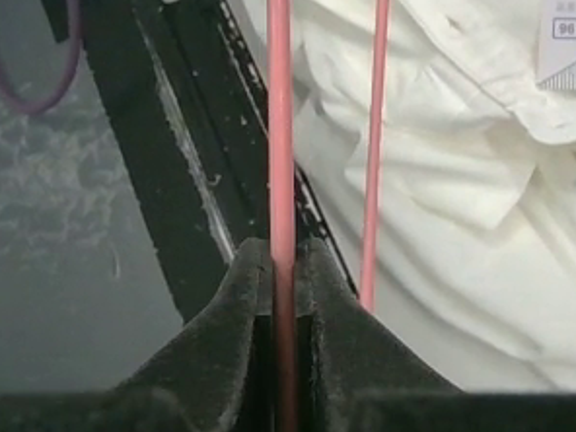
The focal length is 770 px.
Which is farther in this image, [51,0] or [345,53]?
[51,0]

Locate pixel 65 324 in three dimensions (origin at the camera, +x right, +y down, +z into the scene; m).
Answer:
(-0.153, 0.074, 0.531)

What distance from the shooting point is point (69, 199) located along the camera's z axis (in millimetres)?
539

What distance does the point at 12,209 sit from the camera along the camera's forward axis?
55.6cm

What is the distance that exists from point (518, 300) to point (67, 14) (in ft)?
1.23

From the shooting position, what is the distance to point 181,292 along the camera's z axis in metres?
0.50

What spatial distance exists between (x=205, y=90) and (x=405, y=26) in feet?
0.55

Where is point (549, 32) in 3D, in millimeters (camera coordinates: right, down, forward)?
(131, -92, 377)

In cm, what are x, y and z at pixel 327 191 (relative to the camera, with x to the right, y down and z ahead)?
(2.4, -1.5, 46.2)

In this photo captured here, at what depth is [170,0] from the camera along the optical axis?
529 mm

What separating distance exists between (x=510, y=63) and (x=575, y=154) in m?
0.06

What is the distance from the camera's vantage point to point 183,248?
1.647 ft

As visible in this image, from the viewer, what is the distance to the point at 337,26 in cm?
42.4

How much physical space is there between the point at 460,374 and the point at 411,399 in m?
0.42

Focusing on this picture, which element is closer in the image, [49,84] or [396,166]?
[396,166]

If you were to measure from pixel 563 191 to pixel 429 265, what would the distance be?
82 mm

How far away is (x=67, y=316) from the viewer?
1.741 ft

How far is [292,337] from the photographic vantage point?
10.0 centimetres

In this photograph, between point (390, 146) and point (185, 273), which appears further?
point (185, 273)

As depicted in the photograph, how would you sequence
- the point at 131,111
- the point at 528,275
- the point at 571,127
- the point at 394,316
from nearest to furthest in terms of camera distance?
the point at 571,127 → the point at 528,275 → the point at 394,316 → the point at 131,111

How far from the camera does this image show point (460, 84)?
1.258ft

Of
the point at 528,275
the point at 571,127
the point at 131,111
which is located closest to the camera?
the point at 571,127

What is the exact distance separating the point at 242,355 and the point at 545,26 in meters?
0.34
